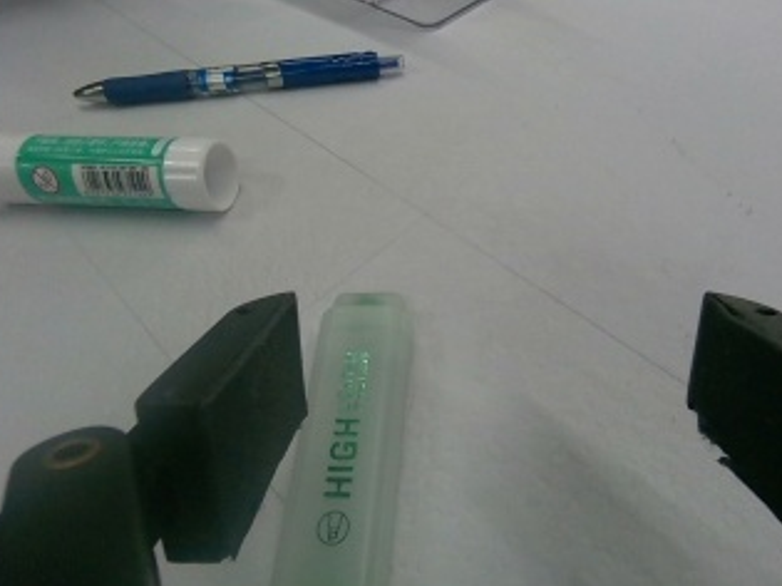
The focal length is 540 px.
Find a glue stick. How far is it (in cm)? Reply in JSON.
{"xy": [137, 172], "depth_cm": 18.0}
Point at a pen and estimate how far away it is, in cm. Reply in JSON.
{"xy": [179, 85], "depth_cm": 23.7}
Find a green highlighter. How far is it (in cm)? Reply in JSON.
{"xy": [338, 525], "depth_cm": 11.4}
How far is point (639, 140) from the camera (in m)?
0.202
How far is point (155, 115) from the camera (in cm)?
23.8
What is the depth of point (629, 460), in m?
0.132
